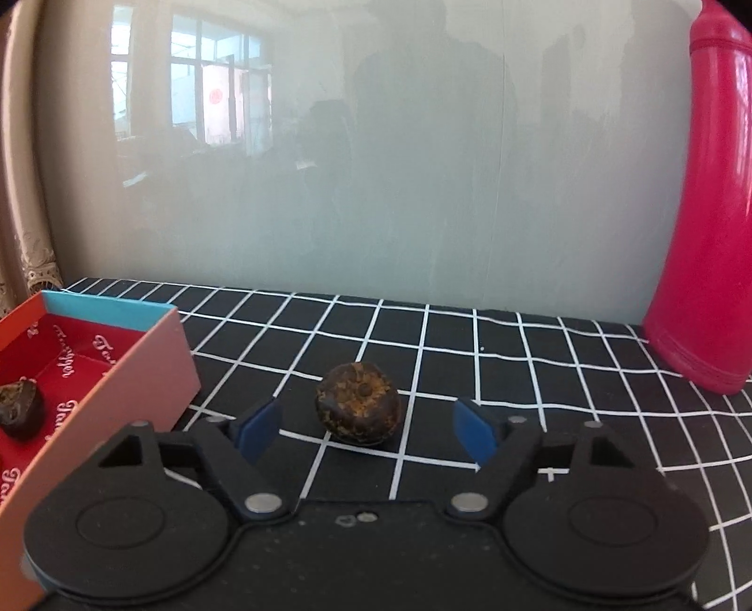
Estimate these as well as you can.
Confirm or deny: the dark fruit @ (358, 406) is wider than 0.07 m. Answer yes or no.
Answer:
No
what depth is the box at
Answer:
About 0.116 m
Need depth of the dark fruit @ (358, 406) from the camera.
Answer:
About 0.159 m
